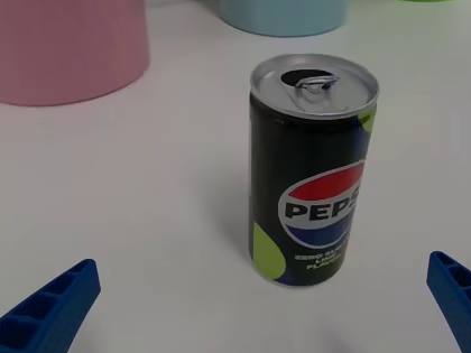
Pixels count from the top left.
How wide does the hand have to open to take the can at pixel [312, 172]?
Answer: 5 centimeters.
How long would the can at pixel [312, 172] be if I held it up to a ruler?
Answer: 11 centimeters.
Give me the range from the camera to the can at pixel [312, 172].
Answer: 17 centimeters.
